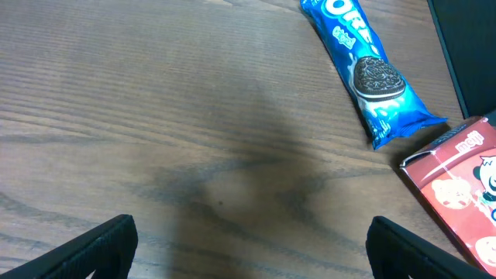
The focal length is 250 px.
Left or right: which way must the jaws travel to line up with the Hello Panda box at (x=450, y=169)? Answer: Right
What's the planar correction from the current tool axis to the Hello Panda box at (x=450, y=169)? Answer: Right by 142 mm / down by 23 mm
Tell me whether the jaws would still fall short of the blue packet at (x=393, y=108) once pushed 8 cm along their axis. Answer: Yes
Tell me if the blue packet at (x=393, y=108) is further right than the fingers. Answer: Yes
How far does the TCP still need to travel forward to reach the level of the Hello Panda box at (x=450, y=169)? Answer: 78 mm
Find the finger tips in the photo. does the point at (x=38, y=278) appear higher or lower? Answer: Lower
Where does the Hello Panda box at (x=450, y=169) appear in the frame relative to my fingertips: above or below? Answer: Above
